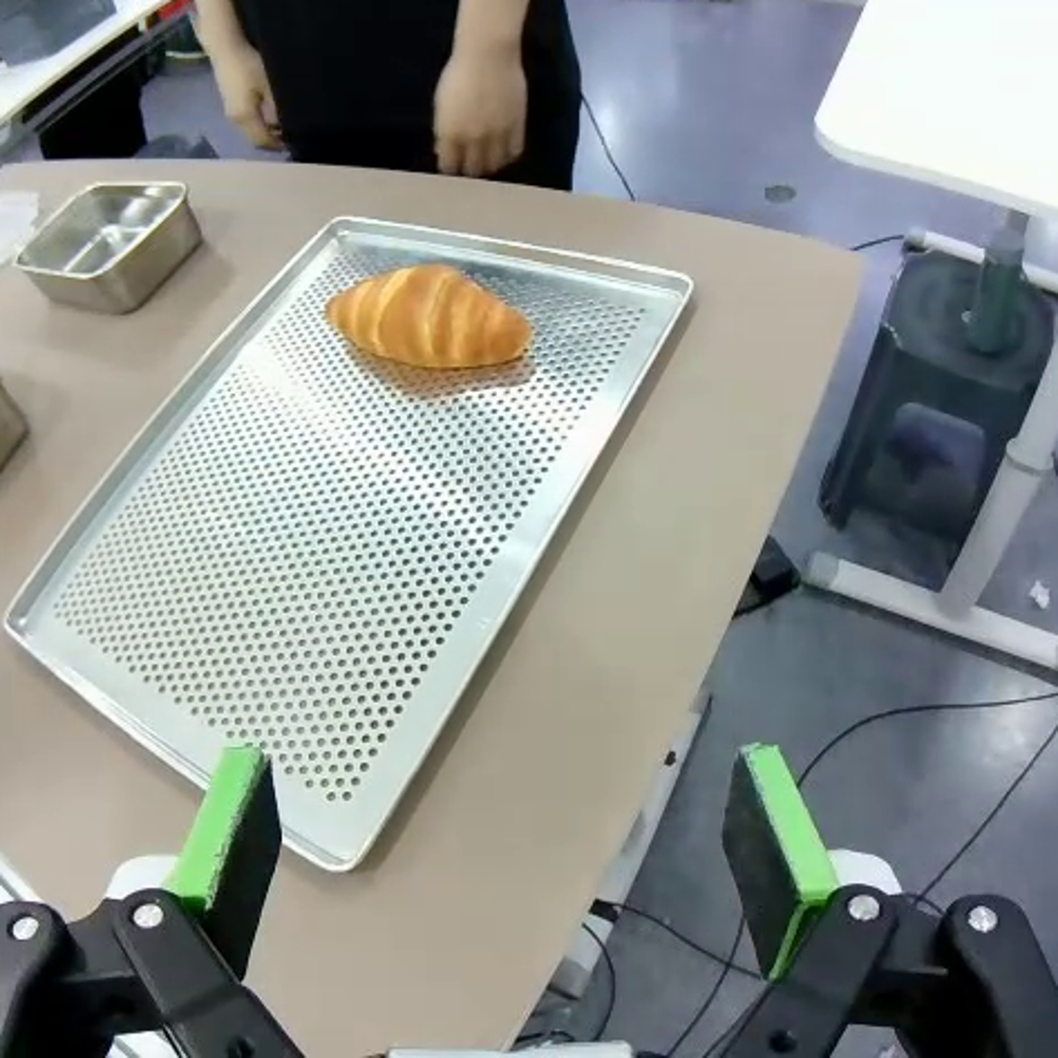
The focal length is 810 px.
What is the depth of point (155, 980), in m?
0.08
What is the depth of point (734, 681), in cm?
126.1
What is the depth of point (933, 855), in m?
1.03
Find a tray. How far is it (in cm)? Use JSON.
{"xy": [320, 587], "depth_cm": 43.6}
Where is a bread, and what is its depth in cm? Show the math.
Location: (430, 316)
Endpoints: (429, 265), (429, 370)
Apparent span = 370 - 265 = 105 px
True span ≈ 6.7 cm
Distance from the camera = focal length * true span / apparent span = 810 * 6.7 / 105 = 51.7 cm
